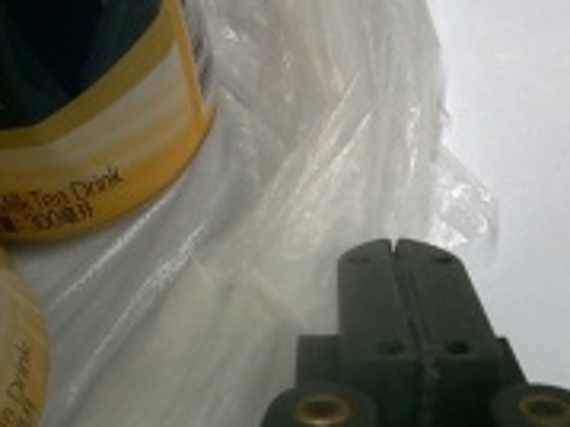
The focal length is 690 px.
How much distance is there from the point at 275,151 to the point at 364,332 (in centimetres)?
5.4

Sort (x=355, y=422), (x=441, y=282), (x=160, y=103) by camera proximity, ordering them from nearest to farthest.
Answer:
(x=355, y=422), (x=441, y=282), (x=160, y=103)

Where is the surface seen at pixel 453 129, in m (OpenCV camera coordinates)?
(0.035, -0.017, 0.141)

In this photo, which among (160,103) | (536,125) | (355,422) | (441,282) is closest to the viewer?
(355,422)

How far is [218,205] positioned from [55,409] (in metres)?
0.041

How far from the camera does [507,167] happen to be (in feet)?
0.456

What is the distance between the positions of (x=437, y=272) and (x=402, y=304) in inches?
0.40

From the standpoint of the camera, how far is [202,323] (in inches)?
3.94

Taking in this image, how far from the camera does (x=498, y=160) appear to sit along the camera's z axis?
0.140m

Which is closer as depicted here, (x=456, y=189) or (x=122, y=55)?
(x=122, y=55)

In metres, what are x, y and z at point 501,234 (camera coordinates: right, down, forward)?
(0.042, 0.004, 0.130)

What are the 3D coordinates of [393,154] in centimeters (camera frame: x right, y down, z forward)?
(2.0, -1.1, 12.7)

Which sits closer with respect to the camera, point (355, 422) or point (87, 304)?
point (355, 422)

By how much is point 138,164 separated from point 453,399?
2.60 inches

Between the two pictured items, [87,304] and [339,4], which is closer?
[87,304]

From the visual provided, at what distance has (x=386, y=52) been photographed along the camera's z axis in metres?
0.148

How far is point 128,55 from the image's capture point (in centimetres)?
10.3

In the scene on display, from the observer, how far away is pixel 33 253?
0.392ft

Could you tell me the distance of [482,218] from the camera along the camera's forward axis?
13.0 cm

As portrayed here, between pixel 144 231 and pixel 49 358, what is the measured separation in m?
0.023

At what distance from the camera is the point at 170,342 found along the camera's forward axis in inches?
3.88

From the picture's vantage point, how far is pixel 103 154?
0.361 feet

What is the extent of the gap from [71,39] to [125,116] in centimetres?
1.6
